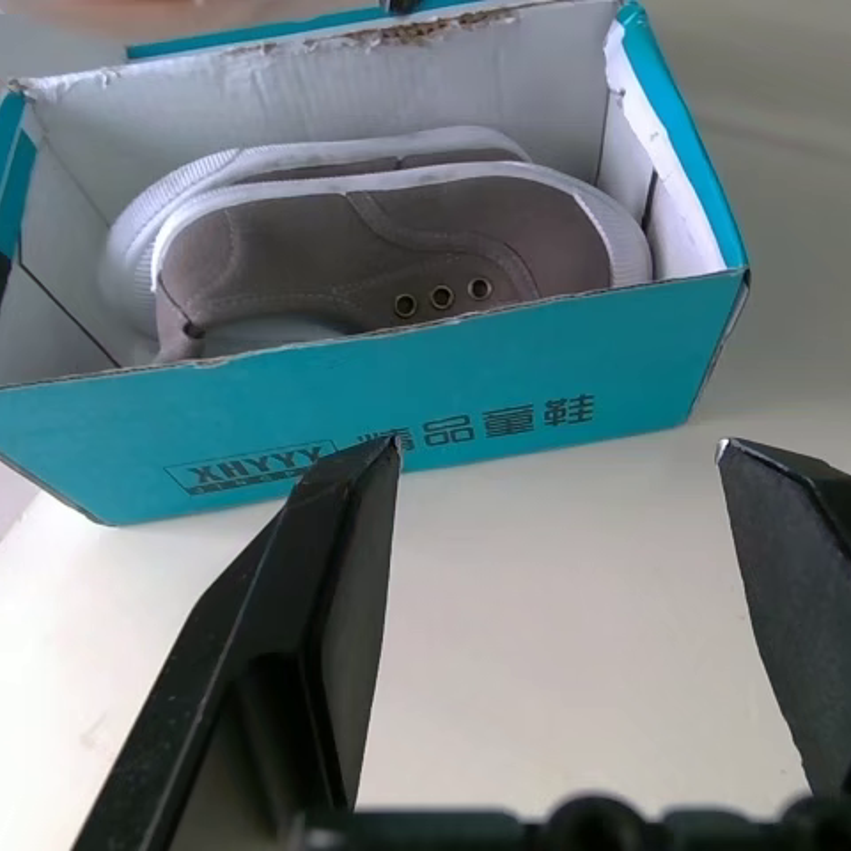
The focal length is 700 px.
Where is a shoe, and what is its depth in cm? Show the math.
Pixel: (394, 249)
Opposite edges: (157, 281), (625, 209)
Size in pixels = √((625 − 157)² + (281 − 209)²) = 474 px
True size ≈ 14.2 cm
Depth = focal length × true size / size in pixels = 700 × 14.2 / 474 = 21.0 cm
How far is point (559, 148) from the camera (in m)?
0.271
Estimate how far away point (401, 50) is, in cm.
23.2
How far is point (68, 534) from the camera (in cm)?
23.4
